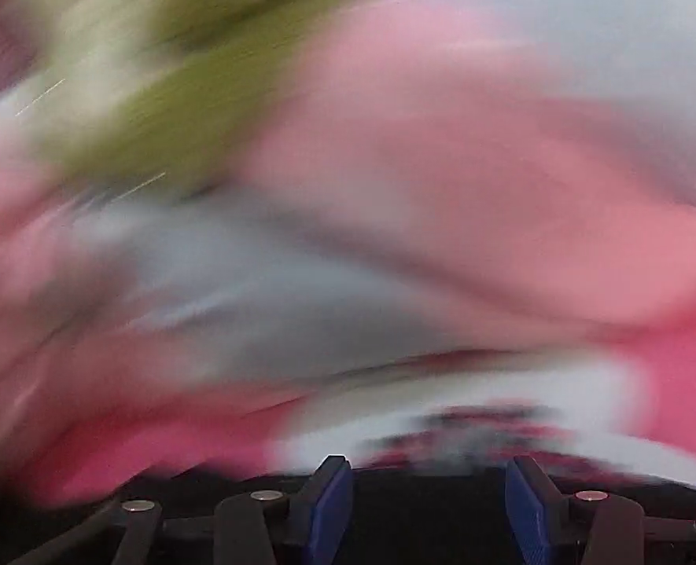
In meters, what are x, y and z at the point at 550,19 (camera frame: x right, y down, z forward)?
(0.081, -0.113, 0.223)

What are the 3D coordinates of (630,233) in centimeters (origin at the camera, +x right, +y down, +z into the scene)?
(13.7, -2.6, 26.7)

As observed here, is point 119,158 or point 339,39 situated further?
point 119,158

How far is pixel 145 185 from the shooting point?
0.309 metres

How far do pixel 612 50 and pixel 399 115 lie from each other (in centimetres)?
9.8

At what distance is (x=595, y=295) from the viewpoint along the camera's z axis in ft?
0.927

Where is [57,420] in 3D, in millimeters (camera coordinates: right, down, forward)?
(-211, 92, 381)

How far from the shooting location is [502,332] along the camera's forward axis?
300mm

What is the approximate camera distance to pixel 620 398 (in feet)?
0.782

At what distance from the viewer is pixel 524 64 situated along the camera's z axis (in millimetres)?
233

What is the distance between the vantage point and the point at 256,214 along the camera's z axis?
0.964ft

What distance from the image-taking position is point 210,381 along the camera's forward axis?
1.136 feet

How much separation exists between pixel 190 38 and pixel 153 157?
0.068m

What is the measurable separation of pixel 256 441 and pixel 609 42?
26.0 cm

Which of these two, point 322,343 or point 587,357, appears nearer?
point 587,357

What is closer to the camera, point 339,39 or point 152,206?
point 339,39

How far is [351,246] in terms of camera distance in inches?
11.29

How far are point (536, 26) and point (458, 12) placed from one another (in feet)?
0.110

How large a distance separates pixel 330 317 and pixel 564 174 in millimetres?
134

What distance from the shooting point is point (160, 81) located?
0.275 m

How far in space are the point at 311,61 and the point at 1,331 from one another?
0.252m
